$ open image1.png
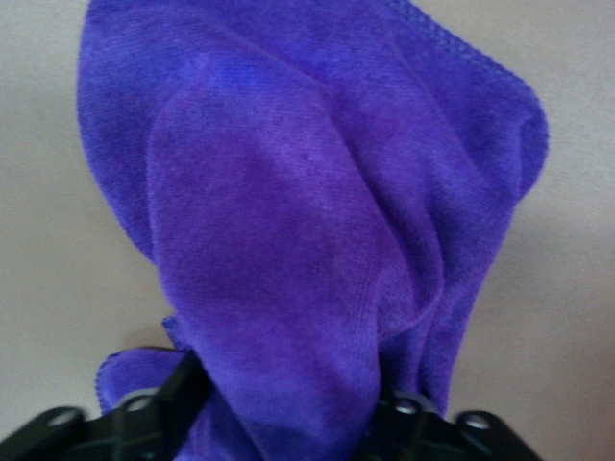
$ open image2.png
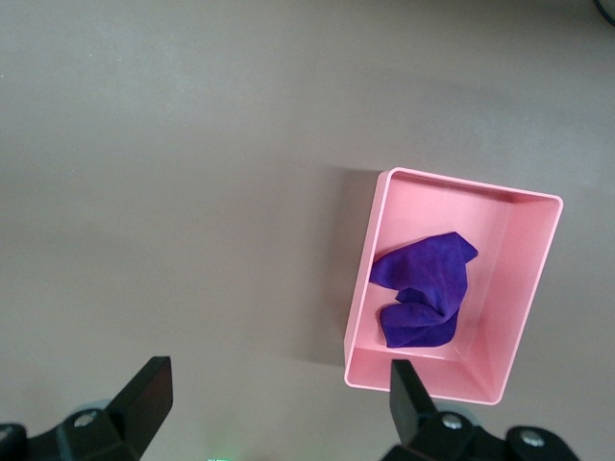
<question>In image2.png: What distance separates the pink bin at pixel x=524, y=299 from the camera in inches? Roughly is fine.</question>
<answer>21</answer>
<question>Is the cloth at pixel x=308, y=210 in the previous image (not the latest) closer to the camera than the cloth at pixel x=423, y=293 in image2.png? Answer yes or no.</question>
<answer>yes</answer>
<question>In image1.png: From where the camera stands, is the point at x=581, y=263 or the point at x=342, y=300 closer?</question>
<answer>point at x=342, y=300</answer>
